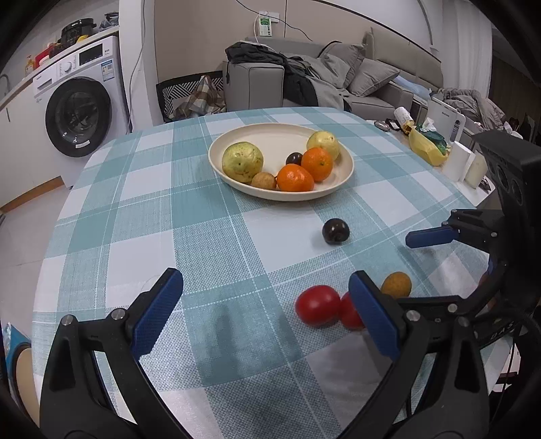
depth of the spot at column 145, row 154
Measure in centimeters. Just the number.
38.5

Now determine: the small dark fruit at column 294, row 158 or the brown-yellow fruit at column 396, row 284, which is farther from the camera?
small dark fruit

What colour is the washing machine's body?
White

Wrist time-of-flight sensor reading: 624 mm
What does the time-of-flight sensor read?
624 mm

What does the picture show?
A robot gripper's black fingers reach over a checked tablecloth with a bowl of fruit and some loose round fruit, with a sofa and a washing machine in the background.

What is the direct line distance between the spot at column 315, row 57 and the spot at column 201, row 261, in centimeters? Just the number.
222.1

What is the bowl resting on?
It is on a table covered with a blue, grey and white checked cloth.

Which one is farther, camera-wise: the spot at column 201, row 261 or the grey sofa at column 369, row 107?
grey sofa at column 369, row 107

